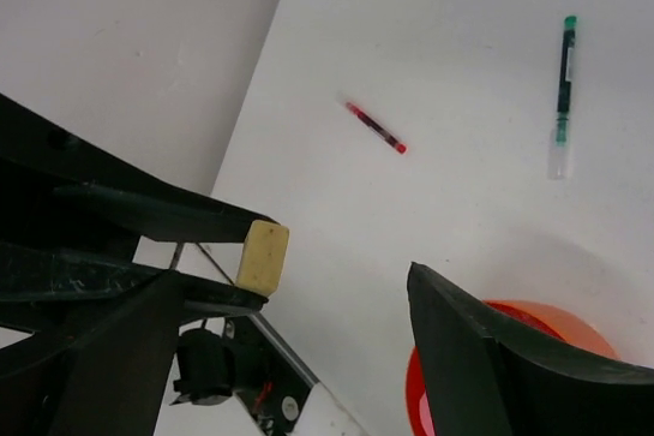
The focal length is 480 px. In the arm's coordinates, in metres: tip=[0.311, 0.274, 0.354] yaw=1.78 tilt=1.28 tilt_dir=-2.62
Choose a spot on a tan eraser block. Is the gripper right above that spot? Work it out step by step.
Tan eraser block: at (265, 246)
Going straight down, the gripper lands at: (612, 313)
Error right in the image ≈ -0.010 m
Error up in the image ≈ 0.010 m
Image right, in the arm's axes = (cos(yaw), sin(yaw)) = (cos(1.78), sin(1.78)) = (-0.208, 0.978)
Image up, in the arm's axes = (-sin(yaw), cos(yaw)) = (-0.978, -0.208)
Move = error right × image right + error up × image up = -0.010 × (-0.208, 0.978) + 0.010 × (-0.978, -0.208) = (-0.008, -0.012) m
Target = tip + move = (0.311, 0.274) + (-0.008, -0.012) = (0.303, 0.262) m
Distance to move = √((-0.008)² + (-0.012)²) = 0.014 m
Lined up (within 0.02 m)? 0.014 < 0.02, so yes
